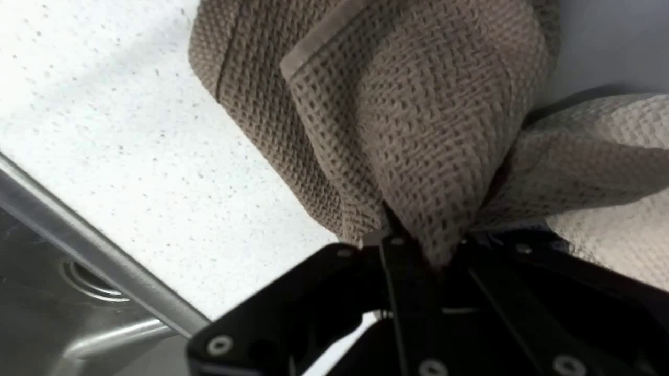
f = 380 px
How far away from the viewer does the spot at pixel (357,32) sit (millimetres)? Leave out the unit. 138
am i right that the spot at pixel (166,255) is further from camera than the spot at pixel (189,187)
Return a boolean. True
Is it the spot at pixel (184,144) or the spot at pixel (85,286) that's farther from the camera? spot at pixel (85,286)
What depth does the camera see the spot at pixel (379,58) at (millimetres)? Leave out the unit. 142
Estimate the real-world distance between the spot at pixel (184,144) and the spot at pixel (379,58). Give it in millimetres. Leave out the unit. 157
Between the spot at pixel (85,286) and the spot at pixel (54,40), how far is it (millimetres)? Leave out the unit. 457
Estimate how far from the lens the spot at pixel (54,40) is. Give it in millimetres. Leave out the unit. 207
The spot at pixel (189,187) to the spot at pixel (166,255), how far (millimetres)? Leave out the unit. 81
